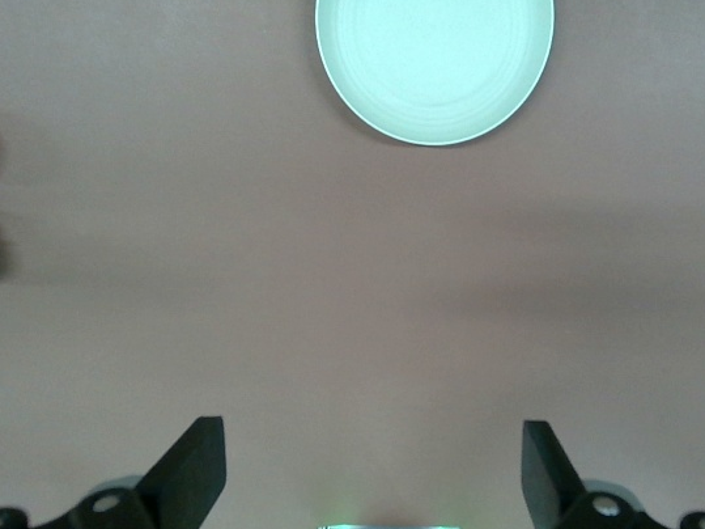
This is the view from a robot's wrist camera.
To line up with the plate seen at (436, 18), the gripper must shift right.
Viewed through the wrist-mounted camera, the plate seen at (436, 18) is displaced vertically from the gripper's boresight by 0.243 metres up.
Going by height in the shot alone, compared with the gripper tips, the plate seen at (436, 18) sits higher.
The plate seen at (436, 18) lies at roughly 0.494 metres from the camera.
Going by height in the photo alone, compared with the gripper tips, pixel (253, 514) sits lower.
